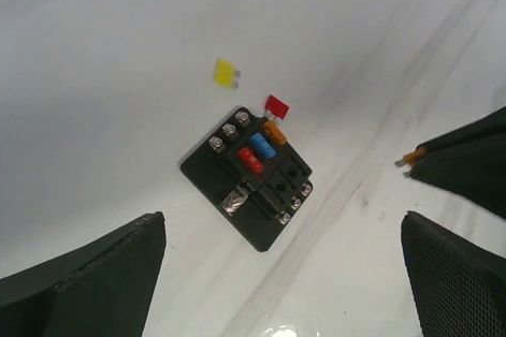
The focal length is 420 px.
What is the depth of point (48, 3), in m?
0.255
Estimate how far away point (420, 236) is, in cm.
12.8
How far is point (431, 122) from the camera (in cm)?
44.1
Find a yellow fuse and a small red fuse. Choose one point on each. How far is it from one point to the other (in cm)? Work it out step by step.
Yellow fuse: pixel (272, 130), depth ≈ 29.4 cm
Small red fuse: pixel (276, 106), depth ≈ 33.1 cm
Difference across the image ≈ 2.2 cm
Depth difference = 33.1 − 29.4 = 3.7 cm
Straight-line distance = √(difference across the image² + depth difference²) = √(2.2² + 3.7²) = 4.3 cm
